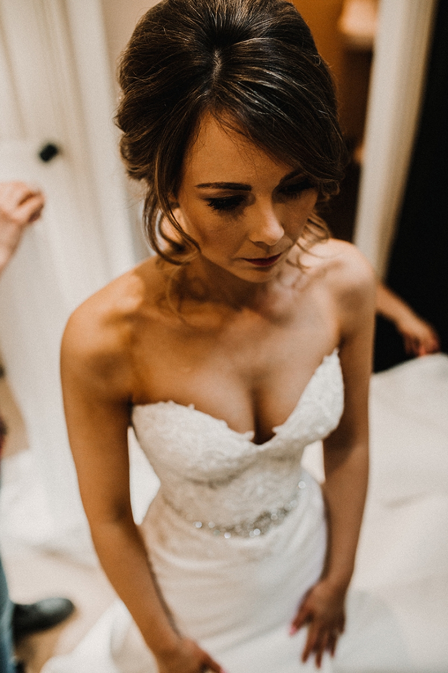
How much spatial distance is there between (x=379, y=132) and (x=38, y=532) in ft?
6.10

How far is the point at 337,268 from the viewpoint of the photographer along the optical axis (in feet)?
2.70

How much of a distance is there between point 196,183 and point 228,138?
61mm

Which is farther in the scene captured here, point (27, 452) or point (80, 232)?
point (27, 452)

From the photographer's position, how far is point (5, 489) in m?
1.75

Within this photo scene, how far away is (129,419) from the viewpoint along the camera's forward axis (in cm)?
77

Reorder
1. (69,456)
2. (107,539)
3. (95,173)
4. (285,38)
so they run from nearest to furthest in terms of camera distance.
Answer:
(285,38) → (107,539) → (95,173) → (69,456)

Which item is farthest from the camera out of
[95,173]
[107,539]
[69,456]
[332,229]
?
[332,229]

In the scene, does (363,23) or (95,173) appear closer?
(95,173)

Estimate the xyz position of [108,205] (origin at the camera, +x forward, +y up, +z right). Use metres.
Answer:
(1.08, 0.30, -0.27)

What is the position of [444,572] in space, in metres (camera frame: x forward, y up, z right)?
(0.99, -0.50, 0.46)

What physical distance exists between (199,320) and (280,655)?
639mm

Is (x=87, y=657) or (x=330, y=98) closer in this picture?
(x=330, y=98)

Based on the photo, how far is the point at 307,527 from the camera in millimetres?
927

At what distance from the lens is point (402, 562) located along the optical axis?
1.02 m

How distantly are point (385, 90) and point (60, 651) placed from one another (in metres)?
2.06

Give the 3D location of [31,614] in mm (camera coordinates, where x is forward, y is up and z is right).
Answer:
(1419, -840, -582)

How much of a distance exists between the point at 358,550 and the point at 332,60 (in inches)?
39.5

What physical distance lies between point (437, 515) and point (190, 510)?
62cm

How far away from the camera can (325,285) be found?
0.82m

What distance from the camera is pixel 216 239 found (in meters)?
0.56

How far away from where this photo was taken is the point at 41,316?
116 centimetres

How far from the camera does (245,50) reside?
0.45m
